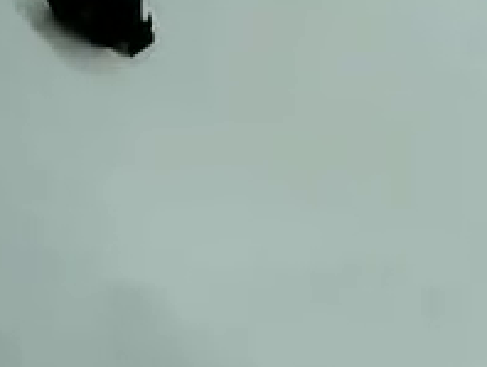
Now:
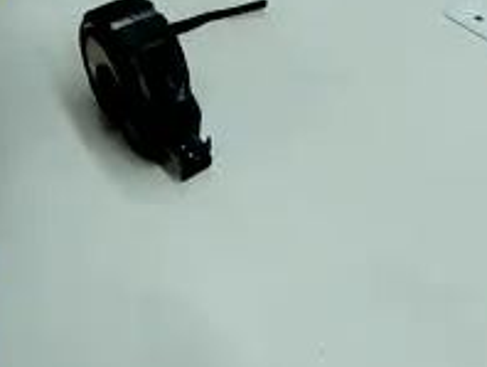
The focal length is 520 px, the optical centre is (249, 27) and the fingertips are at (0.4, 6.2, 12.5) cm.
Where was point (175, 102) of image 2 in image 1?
out of view
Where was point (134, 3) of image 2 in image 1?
out of view
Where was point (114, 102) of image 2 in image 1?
out of view
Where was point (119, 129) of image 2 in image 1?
[71, 23]
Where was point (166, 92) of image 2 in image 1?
out of view
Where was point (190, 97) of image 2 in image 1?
out of view
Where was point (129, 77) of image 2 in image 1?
out of view
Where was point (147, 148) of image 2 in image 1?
[98, 33]
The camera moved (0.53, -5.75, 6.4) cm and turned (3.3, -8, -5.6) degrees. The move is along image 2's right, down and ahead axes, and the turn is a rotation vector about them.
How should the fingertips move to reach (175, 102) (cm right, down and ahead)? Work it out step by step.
Match in image 1: out of view, so can't triangulate
Depth by eye ≈ 30.3 cm
Right of the camera = (x − centre x) × depth / focal length = (175 − 249) × 30.3 / 520 = -4.3 cm
Down from the camera = (y − centre y) × depth / focal length = (102 − 27) × 30.3 / 520 = 4.4 cm
Offset = (right, down, depth) − fingertips = (-4.3, 4.4, 30.3) − (0.4, 6.2, 12.5) = (-4.7, -1.8, 17.8) cm
Is that point where the fingertips would close? no
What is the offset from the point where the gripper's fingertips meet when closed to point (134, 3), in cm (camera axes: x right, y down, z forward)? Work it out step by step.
Match in image 1: out of view, so can't triangulate
Depth by eye ≈ 31.4 cm
Right of the camera ≈ -7.1 cm
Down from the camera ≈ -1.5 cm
Offset = (right, down, depth) − fingertips = (-7.1, -1.5, 31.4) − (0.4, 6.2, 12.5) = (-7.5, -7.7, 18.9) cm
Is that point where the fingertips would close? no
